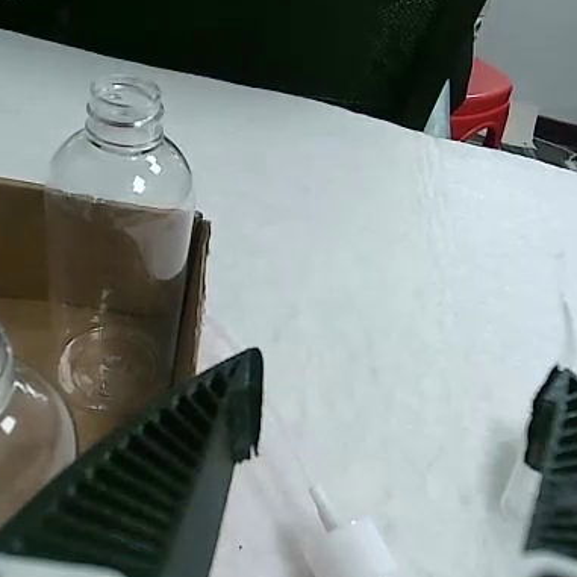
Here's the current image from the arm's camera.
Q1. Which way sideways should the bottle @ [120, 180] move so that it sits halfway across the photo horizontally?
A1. right

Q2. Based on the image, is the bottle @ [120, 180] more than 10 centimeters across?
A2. no

